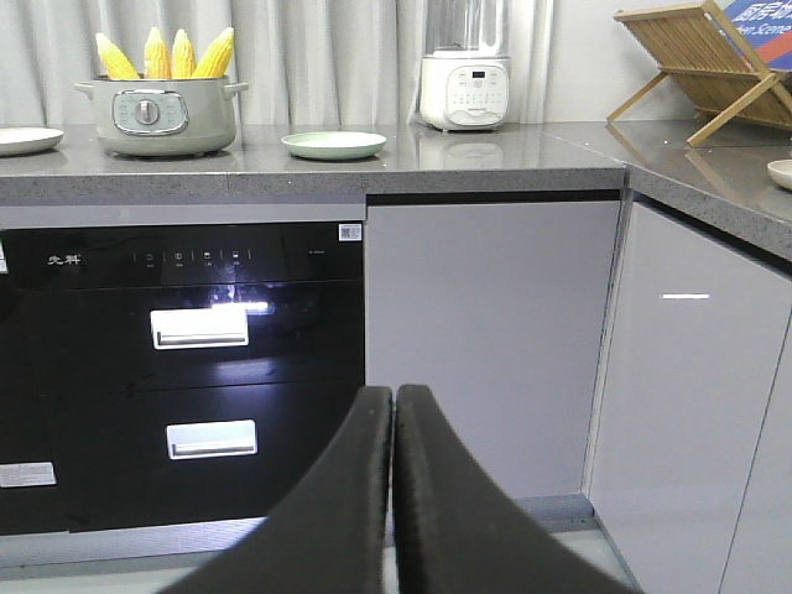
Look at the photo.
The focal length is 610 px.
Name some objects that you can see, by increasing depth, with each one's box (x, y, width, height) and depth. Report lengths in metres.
- gray cooking pot: [74, 75, 175, 81]; 1.039 m
- white plate: [281, 131, 105, 30]; 1.090 m
- white plate: [0, 127, 63, 29]; 1.111 m
- yellow corn cob: [95, 33, 45, 46]; 1.138 m
- yellow corn cob: [192, 27, 42, 51]; 1.140 m
- yellow corn cob: [145, 27, 26, 52]; 1.191 m
- yellow corn cob: [172, 28, 24, 51]; 1.199 m
- wooden dish rack: [608, 0, 184, 147]; 1.335 m
- white blender: [420, 0, 90, 131]; 1.407 m

